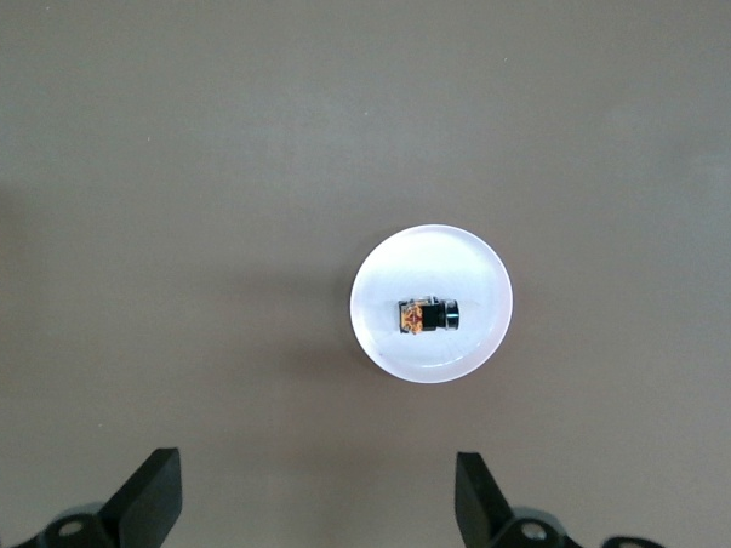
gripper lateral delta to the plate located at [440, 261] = Right 4.5 inches.
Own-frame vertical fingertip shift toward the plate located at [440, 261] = Up.
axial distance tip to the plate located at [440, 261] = 15.2 inches.
